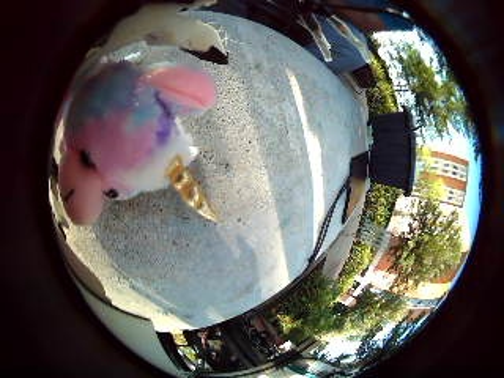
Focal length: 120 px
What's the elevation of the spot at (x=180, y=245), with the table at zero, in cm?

0.0

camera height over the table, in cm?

11.5

